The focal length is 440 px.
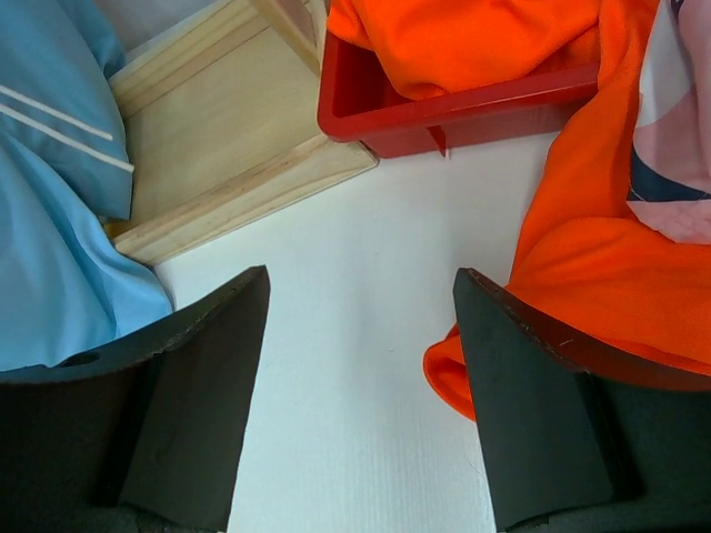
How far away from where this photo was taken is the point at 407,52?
28.0 cm

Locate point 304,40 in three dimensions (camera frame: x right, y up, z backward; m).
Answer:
(-0.046, 0.189, -0.356)

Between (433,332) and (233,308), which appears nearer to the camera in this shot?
(233,308)

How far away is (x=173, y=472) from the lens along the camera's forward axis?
0.09m

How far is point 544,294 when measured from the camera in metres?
0.23

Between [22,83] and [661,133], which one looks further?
[22,83]

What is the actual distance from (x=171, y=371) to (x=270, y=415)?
28.9 centimetres

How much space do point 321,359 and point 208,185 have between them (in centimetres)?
22.6

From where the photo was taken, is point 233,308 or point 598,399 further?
point 233,308

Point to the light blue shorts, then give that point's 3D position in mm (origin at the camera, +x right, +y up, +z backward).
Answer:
(44,222), at (-287, 43, -390)

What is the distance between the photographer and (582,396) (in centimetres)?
6.7

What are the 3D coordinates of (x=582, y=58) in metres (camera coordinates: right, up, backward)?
(0.126, 0.120, -0.244)

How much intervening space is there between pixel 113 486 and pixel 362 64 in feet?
1.15

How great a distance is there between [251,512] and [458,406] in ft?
0.67

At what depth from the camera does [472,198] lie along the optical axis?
0.32m

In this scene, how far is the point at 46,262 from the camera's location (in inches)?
15.27

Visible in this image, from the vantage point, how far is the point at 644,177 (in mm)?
206

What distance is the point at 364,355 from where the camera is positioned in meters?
0.33

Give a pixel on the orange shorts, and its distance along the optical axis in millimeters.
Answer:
(578, 255), 234 millimeters
